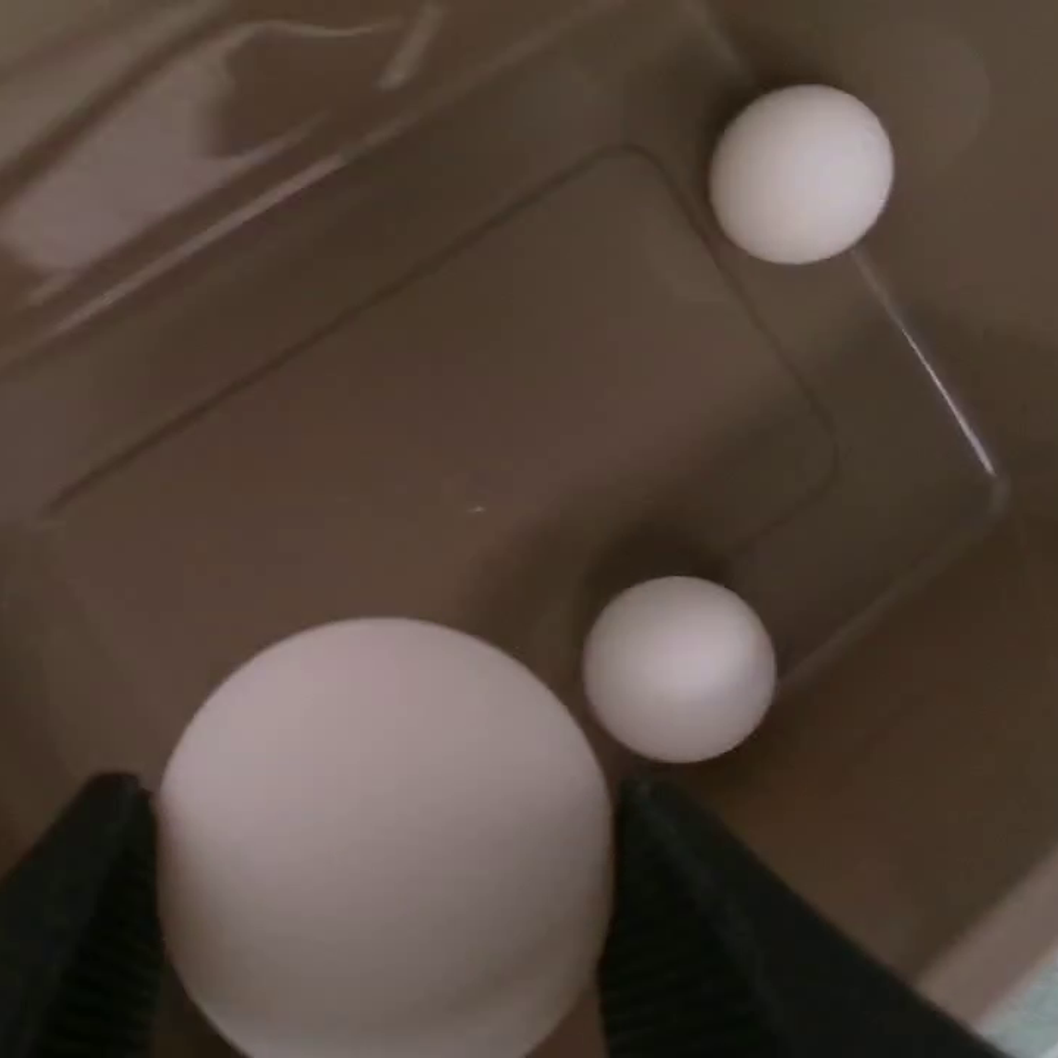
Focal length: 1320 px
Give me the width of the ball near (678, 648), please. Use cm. Approx. 4.1 cm
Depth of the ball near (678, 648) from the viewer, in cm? Approx. 27.8 cm
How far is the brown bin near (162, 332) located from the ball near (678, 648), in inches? Approx. 5.2 in
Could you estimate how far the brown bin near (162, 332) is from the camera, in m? Approx. 0.295 m
